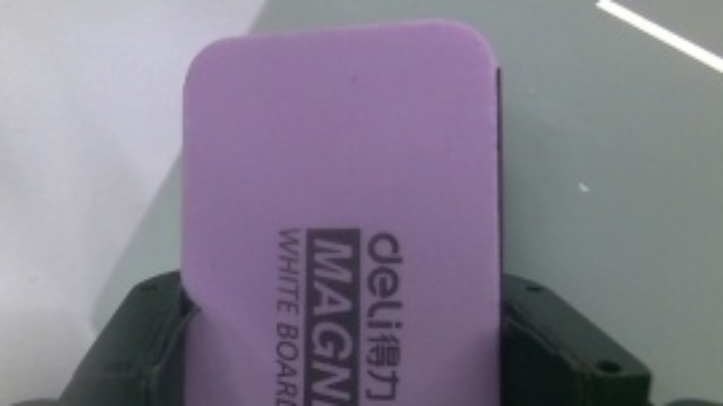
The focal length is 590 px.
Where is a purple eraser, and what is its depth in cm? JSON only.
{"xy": [342, 119], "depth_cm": 8.1}
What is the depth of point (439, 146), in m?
0.078
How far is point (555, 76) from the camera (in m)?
0.119
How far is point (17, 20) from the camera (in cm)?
33.1
